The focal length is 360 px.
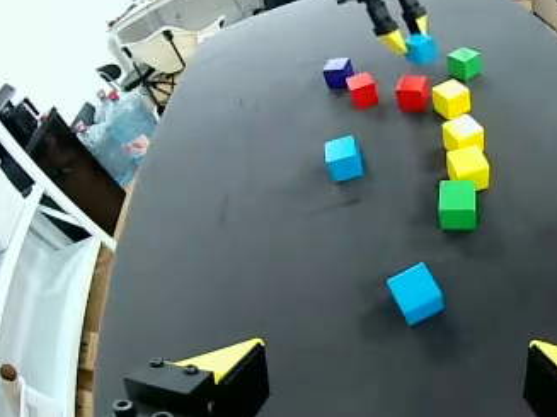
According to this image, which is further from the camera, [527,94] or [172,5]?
[172,5]

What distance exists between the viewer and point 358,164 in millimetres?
341

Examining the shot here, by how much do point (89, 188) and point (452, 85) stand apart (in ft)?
6.157

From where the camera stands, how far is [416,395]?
0.212m

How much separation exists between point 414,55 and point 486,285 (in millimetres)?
315

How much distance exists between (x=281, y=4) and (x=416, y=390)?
2511 millimetres

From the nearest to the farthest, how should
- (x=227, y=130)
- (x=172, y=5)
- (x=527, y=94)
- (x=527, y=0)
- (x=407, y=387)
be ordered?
(x=407, y=387) → (x=527, y=94) → (x=227, y=130) → (x=527, y=0) → (x=172, y=5)

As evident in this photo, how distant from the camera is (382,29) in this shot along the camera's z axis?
395 mm

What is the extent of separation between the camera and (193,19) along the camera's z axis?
10.238 ft

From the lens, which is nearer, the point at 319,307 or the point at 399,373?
the point at 399,373

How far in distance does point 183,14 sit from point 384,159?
3.464 metres

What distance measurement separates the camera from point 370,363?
24.2 cm

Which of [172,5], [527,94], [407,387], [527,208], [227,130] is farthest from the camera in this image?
[172,5]

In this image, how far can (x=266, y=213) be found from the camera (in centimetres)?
37.7

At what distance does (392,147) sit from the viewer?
1.182 ft

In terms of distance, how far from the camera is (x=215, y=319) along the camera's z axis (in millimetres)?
326

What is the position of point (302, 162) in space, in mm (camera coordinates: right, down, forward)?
(26, -51, 403)

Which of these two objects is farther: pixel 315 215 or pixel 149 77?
pixel 149 77

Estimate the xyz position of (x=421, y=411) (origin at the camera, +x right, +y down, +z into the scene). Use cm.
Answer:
(8.9, 14.1, 20.4)

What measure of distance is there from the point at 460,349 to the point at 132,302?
350 mm

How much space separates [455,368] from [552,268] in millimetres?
112

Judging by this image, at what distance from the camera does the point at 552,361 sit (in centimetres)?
7.4

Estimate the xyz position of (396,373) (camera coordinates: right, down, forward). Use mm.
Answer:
(78, 120, 228)
